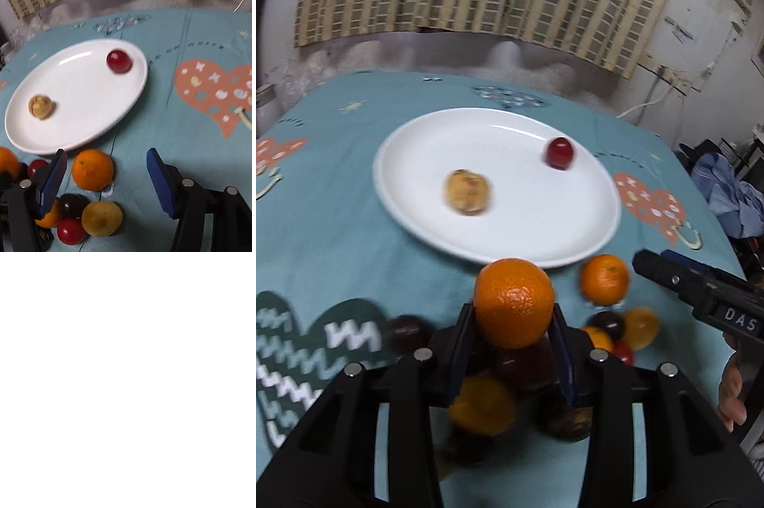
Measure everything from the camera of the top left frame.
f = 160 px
Let's figure out how wide the red fruit near (x=118, y=61) is.
(a) 1.0 inches
(b) 0.6 inches
(c) 1.7 inches
(d) 0.3 inches
=> c
Which of the smaller orange near (x=93, y=169) or the red fruit near (x=118, y=61) is the shorter distance from the camera?
(a) the red fruit
(b) the smaller orange
=> b
